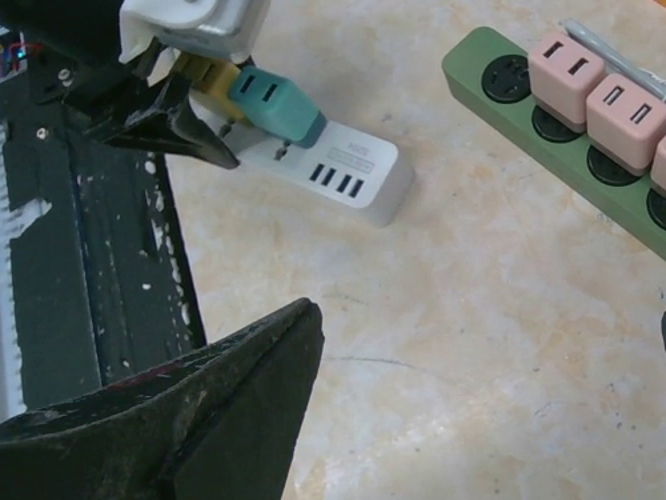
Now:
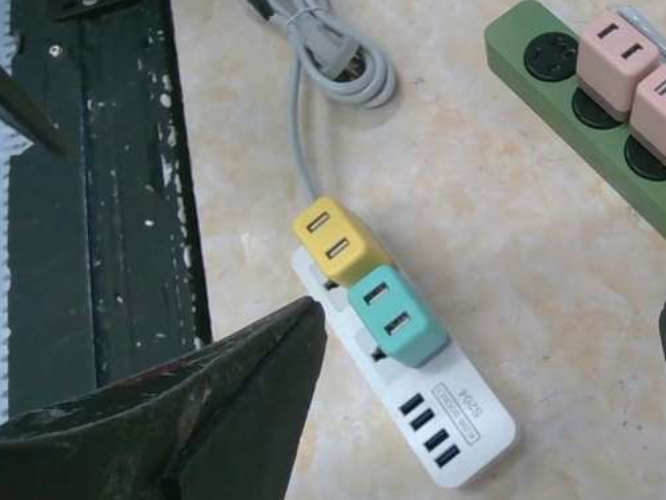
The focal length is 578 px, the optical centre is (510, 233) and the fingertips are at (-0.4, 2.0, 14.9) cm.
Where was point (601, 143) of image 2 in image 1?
[563, 156]
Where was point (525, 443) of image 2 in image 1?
[524, 456]
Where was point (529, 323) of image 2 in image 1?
[516, 338]
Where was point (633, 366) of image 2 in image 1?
[621, 367]
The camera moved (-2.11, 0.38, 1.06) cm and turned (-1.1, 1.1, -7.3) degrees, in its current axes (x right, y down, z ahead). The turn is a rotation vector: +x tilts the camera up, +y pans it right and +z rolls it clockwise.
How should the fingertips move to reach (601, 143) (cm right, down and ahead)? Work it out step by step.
Match in image 1: (563, 156)
Lens distortion: small
With the camera's turn undone = (563, 156) rotated by (1.1, -1.1, 7.3) degrees = (562, 152)
Disparity in x = 562 - 601 = -39 px
Pixels from centre = 562 - 510 = 52 px
Depth = (focal length · move right - pixels from centre · move ahead) / disparity = (578 · (-2.11) - 52 · 1.06) / (-39) = (-1219.58 - 55.12) / (-39) = -1274.7 / (-39) = 32.7 cm
Right of the camera = (x - centre x) · depth / focal length = (601 - 510) · 32.7 / 578 = 5.1 cm
Down from the camera = (y - centre y) · depth / focal length = (143 - 233) · 32.7 / 578 = -5.1 cm
From the fingertips = (right, down, depth) - fingertips = (5.1, -5.1, 32.7) - (-0.4, 2.0, 14.9) = (5.5, -7.1, 17.8) cm
Between the fingers? no
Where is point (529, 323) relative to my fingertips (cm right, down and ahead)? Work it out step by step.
Match in image 1: (516, 338)
Lens distortion: small
With the camera's turn undone = (516, 338) rotated by (1.1, -1.1, 7.3) degrees = (492, 326)
Disparity in x = 492 - 529 = -37 px
Pixels from centre = 492 - 510 = -18 px
Depth = (focal length · move right - pixels from centre · move ahead) / disparity = (578 · (-2.11) - (-18) · 1.06) / (-37) = (-1219.58 - (-19.08)) / (-37) = -1200.5 / (-37) = 32.4 cm
Right of the camera = (x - centre x) · depth / focal length = (529 - 510) · 32.4 / 578 = 1.1 cm
Down from the camera = (y - centre y) · depth / focal length = (323 - 233) · 32.4 / 578 = 5.0 cm
From the fingertips = (right, down, depth) - fingertips = (1.1, 5.0, 32.4) - (-0.4, 2.0, 14.9) = (1.5, 3.0, 17.5) cm
Between the fingers? no
